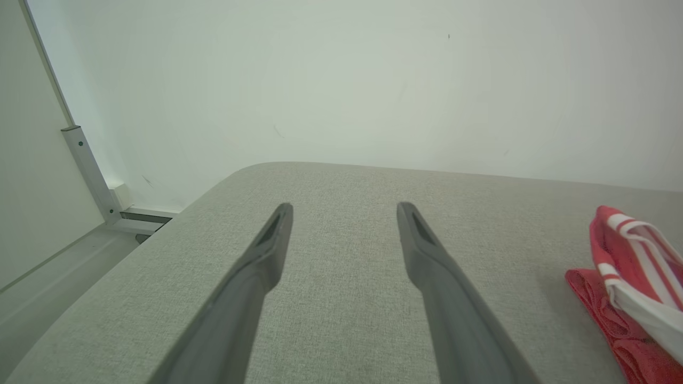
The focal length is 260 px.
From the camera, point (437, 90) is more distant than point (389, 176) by 0.139m.
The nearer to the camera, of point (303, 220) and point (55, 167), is point (303, 220).
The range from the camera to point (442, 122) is 0.635m.
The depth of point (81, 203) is 0.686m.
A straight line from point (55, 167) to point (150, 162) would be 0.226m long.
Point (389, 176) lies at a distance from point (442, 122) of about 0.279m.
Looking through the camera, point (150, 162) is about 0.800m away.
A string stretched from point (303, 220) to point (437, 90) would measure 0.474m.
